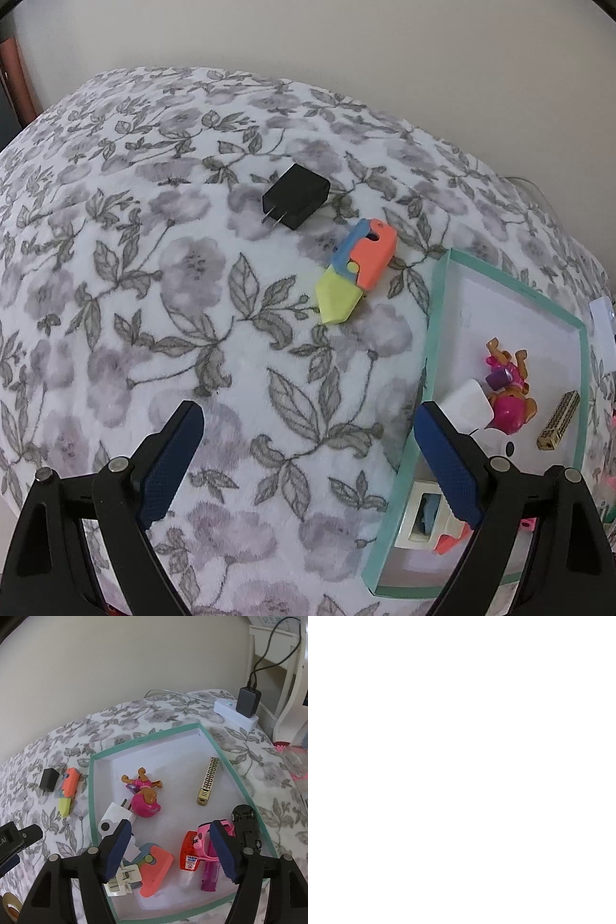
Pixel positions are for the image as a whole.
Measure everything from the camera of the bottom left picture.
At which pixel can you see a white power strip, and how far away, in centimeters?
(235,715), 29.0 centimeters

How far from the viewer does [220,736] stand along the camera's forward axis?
0.283 m

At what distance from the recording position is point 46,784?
0.270 meters

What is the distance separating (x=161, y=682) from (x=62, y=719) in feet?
1.311

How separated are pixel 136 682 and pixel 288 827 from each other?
0.548 meters

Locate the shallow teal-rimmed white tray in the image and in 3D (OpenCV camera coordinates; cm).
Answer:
(223, 758), at (11.3, -2.1, 21.9)

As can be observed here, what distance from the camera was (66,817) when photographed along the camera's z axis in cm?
24.0

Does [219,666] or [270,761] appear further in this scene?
[219,666]

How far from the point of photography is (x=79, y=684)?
39.6cm

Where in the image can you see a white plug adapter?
(113, 817)

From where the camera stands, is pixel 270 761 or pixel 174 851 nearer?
pixel 174 851

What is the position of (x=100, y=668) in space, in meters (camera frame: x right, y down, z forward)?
(-0.183, -0.331, 0.366)

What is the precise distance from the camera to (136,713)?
0.385 m

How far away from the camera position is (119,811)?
0.642ft

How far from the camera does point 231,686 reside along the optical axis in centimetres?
42.4

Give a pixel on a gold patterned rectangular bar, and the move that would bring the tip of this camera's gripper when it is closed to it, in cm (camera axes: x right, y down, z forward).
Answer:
(208, 784), offset (6.4, -2.7, 7.5)

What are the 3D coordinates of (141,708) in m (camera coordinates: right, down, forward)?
(-0.038, -0.176, 0.394)

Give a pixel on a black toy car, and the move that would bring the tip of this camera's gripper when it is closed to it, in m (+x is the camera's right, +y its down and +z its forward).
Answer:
(246, 826), offset (0.103, 0.023, 0.025)

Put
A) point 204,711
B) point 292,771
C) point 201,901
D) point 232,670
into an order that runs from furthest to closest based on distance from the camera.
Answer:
1. point 232,670
2. point 204,711
3. point 292,771
4. point 201,901

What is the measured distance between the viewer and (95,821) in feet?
0.668

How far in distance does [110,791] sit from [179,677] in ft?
1.367

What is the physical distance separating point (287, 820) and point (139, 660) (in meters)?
0.545

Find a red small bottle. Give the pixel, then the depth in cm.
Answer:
(189, 853), 15.1 cm
